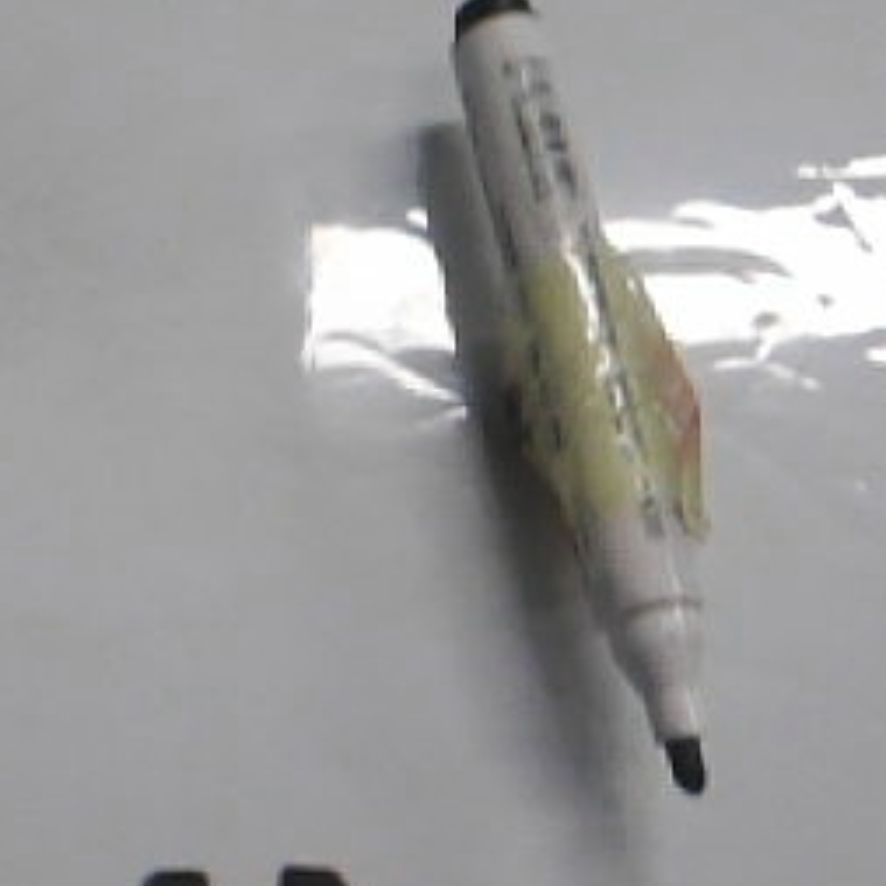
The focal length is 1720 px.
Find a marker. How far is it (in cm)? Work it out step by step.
Location: (600, 383)
Opposite edges: (518, 420), (677, 357)
Apparent span = √((677 − 518)² + (420 − 357)²) = 171 px
Actual span ≈ 2.7 cm
Distance from the camera = focal length × actual span ÷ apparent span = 1720 × 2.7 ÷ 171 = 27.2 cm
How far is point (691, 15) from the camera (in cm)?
30.8
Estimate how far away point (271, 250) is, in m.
0.29
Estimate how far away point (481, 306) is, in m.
0.29
